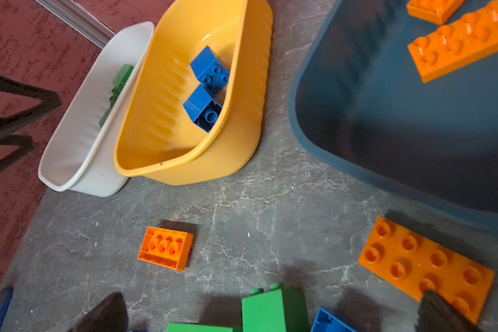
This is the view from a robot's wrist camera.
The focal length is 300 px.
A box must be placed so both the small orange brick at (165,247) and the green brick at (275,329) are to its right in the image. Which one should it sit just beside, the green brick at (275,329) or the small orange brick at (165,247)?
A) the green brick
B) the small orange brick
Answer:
B)
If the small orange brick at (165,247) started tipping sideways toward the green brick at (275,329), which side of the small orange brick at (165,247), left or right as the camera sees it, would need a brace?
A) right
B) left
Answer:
A)
